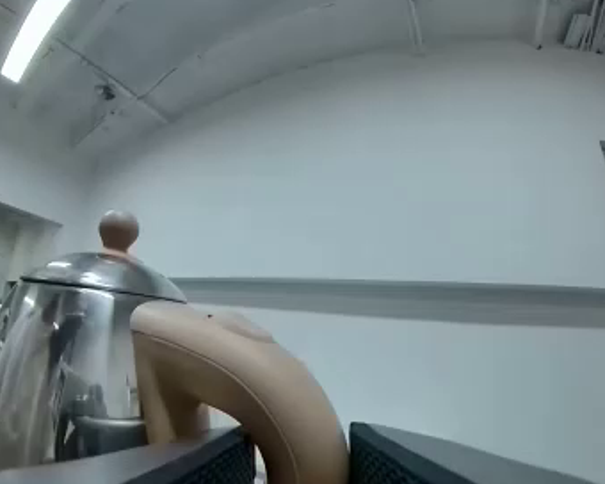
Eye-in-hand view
1. Could you check which is nearer to the camera, the curved tan handle @ <289, 417> or pixel <360, 365>?
The curved tan handle @ <289, 417>.
2. does pixel <500, 337> sit further than 0.7 m away from the lens
Yes or no?
Yes.
3. Does pixel <185, 209> or pixel <155, 120> sit farther from the camera?
Pixel <155, 120>.
